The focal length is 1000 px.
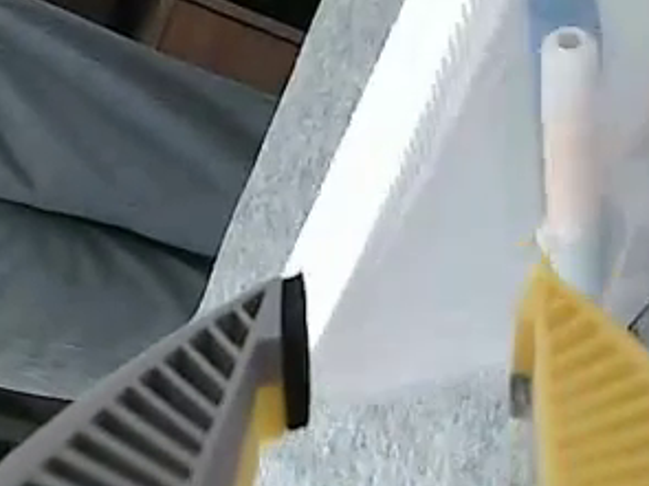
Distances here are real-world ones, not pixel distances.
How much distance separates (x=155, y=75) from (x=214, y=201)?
0.135m

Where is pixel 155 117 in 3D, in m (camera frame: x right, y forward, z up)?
(-0.161, 0.940, 0.119)

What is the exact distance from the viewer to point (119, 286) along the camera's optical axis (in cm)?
96.1

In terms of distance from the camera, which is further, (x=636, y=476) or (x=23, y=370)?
(x=23, y=370)

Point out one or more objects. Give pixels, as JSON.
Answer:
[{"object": "blue-capped white pen", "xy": [564, 126]}]

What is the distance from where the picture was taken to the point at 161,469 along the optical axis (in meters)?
0.098

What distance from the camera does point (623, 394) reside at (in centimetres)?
10.8

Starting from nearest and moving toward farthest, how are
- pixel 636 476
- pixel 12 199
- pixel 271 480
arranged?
pixel 636 476
pixel 271 480
pixel 12 199

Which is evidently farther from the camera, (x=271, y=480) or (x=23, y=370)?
(x=23, y=370)

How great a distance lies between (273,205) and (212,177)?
428mm

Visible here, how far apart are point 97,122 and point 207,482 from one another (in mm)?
864

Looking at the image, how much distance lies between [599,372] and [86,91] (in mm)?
861

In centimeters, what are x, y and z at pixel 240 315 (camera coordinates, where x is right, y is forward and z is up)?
(-1.0, 12.2, -0.9)

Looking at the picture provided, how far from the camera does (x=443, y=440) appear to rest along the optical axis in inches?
14.72

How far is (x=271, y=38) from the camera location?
4.627 ft

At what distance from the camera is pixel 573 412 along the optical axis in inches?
4.21

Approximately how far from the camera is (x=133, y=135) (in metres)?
0.941

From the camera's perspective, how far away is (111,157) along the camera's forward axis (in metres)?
0.935
